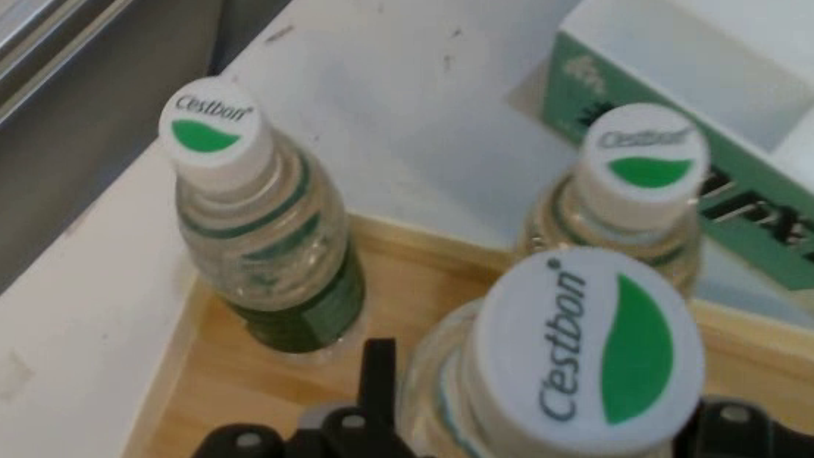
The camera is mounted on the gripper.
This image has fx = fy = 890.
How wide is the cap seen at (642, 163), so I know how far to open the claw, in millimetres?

33 mm.

